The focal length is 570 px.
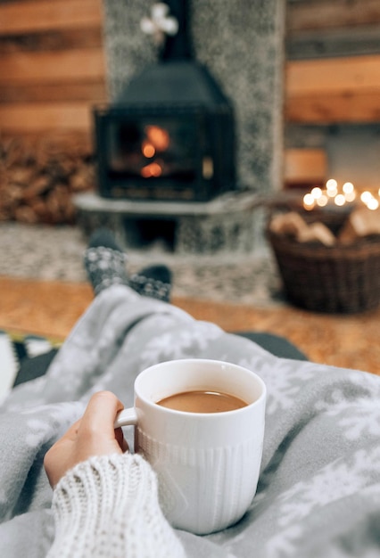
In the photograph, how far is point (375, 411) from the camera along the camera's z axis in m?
0.54

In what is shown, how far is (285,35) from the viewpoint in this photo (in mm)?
2879

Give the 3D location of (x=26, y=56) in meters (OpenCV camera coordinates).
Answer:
(-1.06, -1.44, 3.67)

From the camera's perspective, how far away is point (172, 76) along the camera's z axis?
281 cm

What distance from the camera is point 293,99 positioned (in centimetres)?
293

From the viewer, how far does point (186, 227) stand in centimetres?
278

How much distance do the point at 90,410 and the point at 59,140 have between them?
3482mm

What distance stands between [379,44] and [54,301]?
76.4 inches

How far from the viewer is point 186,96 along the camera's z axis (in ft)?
9.08

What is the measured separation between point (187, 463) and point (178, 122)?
8.12ft

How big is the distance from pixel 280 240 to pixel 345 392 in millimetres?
1474

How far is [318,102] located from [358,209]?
1.01 meters

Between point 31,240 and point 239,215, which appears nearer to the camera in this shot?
point 239,215

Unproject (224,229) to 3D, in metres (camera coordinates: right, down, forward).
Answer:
(0.17, -0.24, 2.80)

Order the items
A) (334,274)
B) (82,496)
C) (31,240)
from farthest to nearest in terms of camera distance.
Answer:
1. (31,240)
2. (334,274)
3. (82,496)

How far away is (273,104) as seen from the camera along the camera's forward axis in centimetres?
294

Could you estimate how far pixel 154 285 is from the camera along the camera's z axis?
1.33 metres

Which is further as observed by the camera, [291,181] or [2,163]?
[2,163]

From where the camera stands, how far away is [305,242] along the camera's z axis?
6.47 ft

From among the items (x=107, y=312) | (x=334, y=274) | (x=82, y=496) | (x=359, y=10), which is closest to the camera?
(x=82, y=496)

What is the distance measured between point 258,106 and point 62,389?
2438 millimetres

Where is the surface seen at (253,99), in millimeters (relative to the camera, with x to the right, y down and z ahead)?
(333, -939, 2959)

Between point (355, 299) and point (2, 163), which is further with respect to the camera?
point (2, 163)
